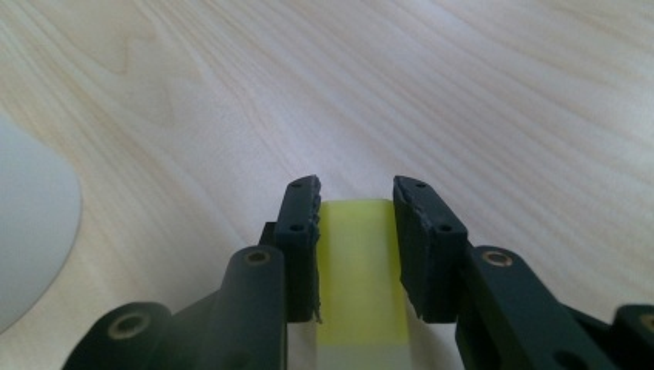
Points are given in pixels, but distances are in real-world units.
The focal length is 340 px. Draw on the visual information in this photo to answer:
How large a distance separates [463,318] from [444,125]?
0.081m

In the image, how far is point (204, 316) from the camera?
6.2cm

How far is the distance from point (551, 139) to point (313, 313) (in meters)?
0.109

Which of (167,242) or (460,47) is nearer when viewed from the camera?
(167,242)

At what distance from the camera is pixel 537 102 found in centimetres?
13.3

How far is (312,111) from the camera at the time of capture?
5.38 inches

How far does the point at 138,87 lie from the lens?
148mm

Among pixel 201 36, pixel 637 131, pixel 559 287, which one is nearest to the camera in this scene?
pixel 559 287

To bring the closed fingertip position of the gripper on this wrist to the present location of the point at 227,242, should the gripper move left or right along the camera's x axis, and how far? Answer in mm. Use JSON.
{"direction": "left", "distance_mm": 43}

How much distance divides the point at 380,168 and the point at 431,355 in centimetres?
6.3

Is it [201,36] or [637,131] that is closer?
[637,131]

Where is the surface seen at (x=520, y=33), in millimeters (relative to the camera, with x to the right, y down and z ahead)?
(88, -68, 150)

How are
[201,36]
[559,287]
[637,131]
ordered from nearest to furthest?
[559,287] → [637,131] → [201,36]

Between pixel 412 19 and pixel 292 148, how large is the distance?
0.290 feet

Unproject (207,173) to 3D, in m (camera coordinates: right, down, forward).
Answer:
(-0.045, -0.004, 0.127)

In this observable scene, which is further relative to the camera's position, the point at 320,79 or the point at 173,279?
the point at 320,79

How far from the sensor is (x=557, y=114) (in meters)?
0.130

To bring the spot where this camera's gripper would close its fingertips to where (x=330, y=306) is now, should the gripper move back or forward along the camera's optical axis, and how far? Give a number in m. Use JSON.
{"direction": "back", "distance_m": 0.032}

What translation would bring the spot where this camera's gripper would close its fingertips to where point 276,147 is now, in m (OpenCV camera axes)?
(-0.028, -0.021, 0.018)

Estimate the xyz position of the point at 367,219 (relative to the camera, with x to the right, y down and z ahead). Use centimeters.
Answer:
(1.1, 0.9, 8.9)

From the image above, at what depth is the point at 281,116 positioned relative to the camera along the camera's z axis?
0.137 meters

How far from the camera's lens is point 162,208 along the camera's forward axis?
122 mm

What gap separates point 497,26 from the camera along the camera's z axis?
6.01 inches

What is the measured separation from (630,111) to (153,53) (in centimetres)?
20.4

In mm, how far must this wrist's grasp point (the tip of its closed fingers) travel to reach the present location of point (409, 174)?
26

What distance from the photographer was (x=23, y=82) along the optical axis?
0.507 ft

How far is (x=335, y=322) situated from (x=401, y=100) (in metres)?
0.093
